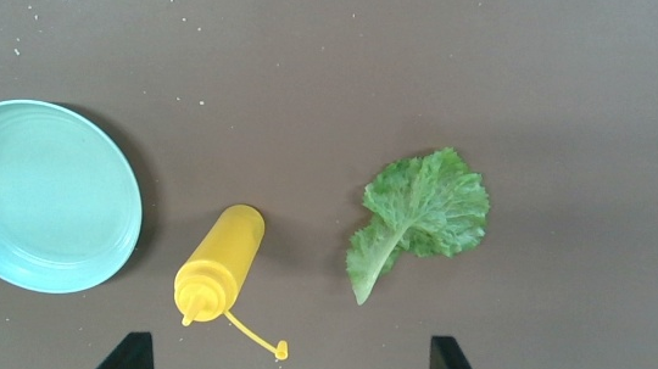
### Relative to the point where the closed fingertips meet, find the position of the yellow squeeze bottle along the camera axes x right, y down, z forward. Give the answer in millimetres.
(-72, 13, 171)

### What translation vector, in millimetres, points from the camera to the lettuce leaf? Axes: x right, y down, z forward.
(97, 27, 455)

